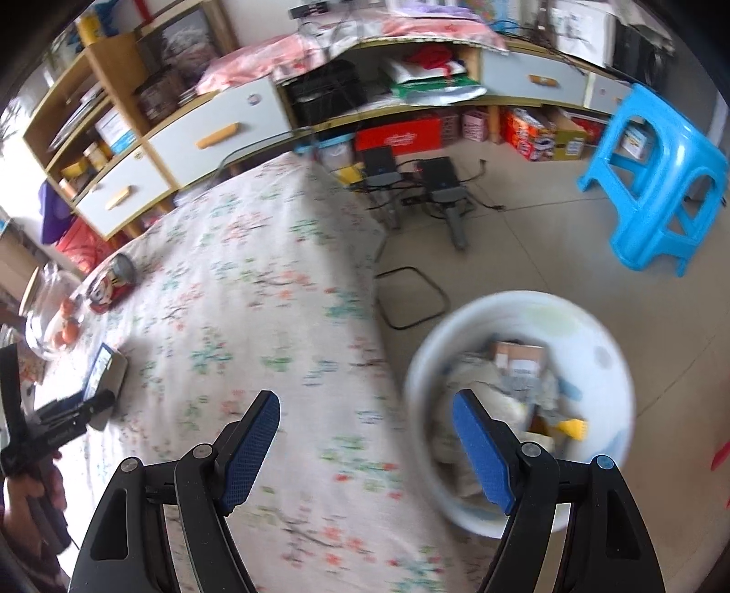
Input: depth check: the white trash bin at 516,319 beyond point 218,228? (yes/no)
Output: No
Input: Guess how far point 300,241 is from the lens. I need it in mm. Just the number.
Output: 246
Input: Depth-wise, point 530,231 or point 545,324: which comes first?
Output: point 545,324
Input: At what distance from the camera does point 386,445 appear in mm? Just the number.
Output: 160
Input: From the camera's point of view, is point 519,259 or point 265,350 farther away?
Output: point 519,259
Input: Say how far point 519,259 is from the white trash bin at 516,319. I need it in mm. Just the number.
Output: 431
